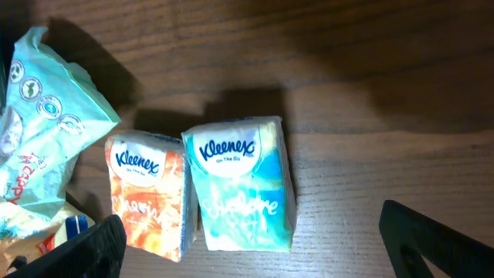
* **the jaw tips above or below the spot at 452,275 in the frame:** above
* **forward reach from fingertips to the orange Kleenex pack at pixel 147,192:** 46 mm
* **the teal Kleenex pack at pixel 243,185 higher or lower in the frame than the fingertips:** higher
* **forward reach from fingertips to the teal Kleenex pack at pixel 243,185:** 35 mm
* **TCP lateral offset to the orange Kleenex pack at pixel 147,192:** 57 mm to the left
